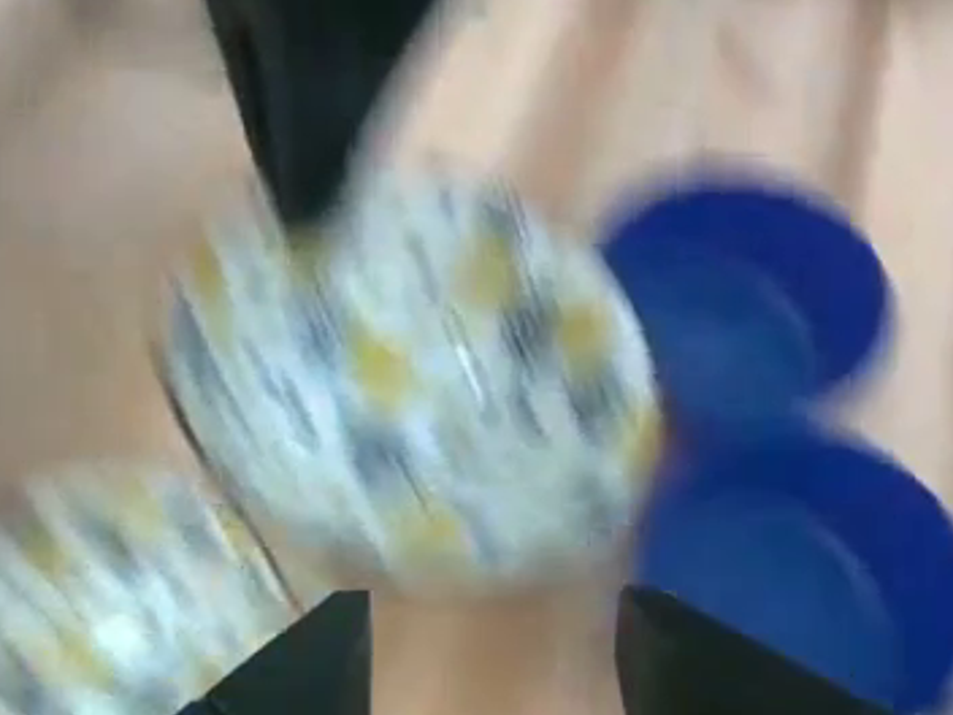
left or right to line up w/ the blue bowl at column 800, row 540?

right

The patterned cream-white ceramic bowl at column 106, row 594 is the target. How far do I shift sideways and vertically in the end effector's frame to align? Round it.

left by 13 centimetres and down by 9 centimetres

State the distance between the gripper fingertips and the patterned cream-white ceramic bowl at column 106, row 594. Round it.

approx. 25 centimetres

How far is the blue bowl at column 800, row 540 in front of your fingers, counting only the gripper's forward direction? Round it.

approx. 22 centimetres

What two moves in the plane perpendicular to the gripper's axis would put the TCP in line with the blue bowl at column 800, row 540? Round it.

right by 14 centimetres and down by 9 centimetres

